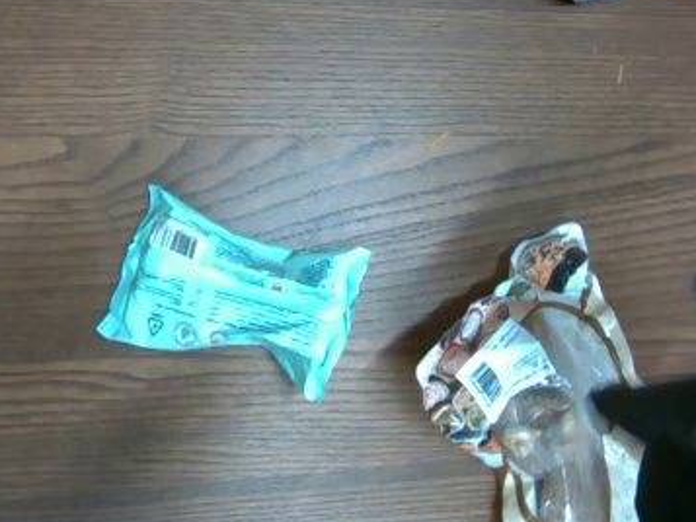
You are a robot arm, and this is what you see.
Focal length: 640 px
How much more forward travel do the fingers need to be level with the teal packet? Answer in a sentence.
Projected onto the approach axis, the distance from the fingertips to the teal packet comes to 21.0 centimetres.
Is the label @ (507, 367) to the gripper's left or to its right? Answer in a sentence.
To reach the label @ (507, 367), the hand has to go right.
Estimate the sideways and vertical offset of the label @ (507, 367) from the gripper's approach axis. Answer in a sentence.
To center the label @ (507, 367) on the tool axis, the gripper moves 10.7 centimetres right and 12.7 centimetres down.
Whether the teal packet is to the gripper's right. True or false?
False.
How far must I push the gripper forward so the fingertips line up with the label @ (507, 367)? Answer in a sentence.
The label @ (507, 367) lies ahead of the gripper tips, along the gripper axis, by 18.6 centimetres.
